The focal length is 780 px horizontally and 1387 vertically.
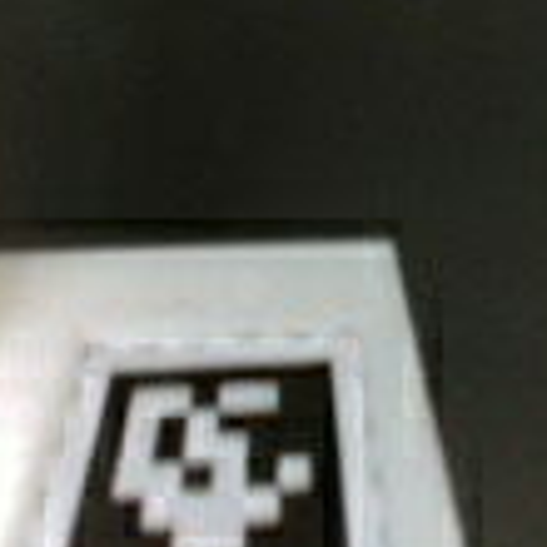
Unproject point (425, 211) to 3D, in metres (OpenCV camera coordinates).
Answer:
(0.029, -0.007, 0.151)

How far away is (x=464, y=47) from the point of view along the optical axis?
0.145 meters

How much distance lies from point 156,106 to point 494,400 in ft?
0.250

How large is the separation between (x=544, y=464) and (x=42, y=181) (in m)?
0.106

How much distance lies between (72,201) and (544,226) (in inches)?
3.59

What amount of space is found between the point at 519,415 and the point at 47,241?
0.096 m

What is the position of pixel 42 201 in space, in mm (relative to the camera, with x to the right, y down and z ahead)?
(-42, -7, 145)

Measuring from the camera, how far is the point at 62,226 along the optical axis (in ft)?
0.479

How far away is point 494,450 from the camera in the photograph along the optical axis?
0.163m

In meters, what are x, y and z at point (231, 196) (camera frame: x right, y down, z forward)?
(-0.008, -0.008, 0.147)

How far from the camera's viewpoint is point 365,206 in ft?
0.492

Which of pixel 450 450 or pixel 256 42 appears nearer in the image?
pixel 256 42

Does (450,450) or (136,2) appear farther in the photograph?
(450,450)

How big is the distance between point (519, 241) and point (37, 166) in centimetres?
9.2

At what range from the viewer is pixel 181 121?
0.144 metres

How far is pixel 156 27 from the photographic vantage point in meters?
0.140

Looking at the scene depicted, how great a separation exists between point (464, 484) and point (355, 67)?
0.185 ft

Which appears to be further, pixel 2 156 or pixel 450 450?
pixel 450 450

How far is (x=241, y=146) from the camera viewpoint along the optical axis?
0.146 meters

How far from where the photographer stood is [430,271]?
6.07 inches

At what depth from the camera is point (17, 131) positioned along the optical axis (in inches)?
5.58
